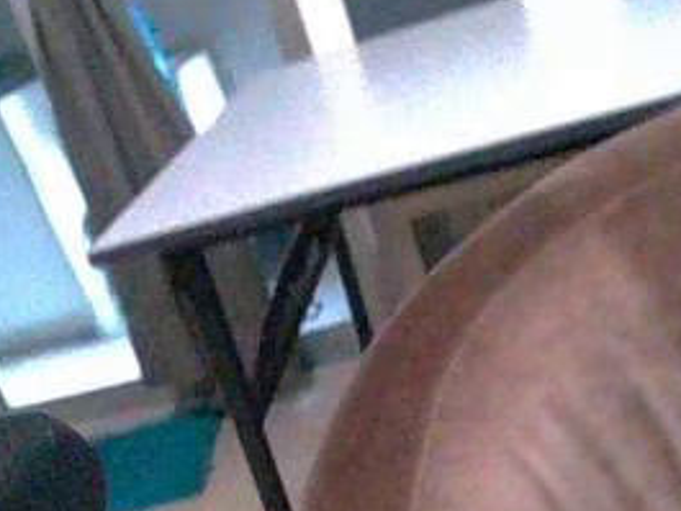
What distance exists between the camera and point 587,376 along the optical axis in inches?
25.75

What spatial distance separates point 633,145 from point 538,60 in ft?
1.007

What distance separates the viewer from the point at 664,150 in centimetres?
72.1

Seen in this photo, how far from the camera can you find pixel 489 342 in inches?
25.74

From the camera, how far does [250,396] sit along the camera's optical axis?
1038 mm

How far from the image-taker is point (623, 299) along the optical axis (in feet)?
2.210

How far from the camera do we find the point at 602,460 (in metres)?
0.642

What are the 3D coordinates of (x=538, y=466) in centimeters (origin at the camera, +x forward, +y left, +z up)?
(62.6, -12.2, -12.9)

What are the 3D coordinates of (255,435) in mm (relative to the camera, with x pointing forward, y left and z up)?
(1045, 85, -184)

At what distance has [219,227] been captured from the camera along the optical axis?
905 mm

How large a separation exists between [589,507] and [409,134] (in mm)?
414

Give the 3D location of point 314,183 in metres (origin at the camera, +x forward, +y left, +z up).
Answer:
(0.892, 0.020, 0.058)

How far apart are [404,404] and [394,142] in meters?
0.351

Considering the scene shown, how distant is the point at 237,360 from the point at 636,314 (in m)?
0.463

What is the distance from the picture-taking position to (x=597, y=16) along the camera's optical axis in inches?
43.60

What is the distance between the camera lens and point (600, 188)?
2.354 feet
